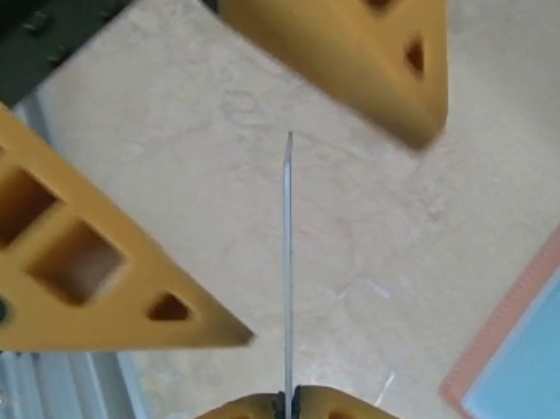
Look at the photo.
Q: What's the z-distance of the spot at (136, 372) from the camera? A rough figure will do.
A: 36 cm.
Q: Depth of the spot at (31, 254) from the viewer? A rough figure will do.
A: 9 cm.
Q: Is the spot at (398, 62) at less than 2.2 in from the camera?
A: No.
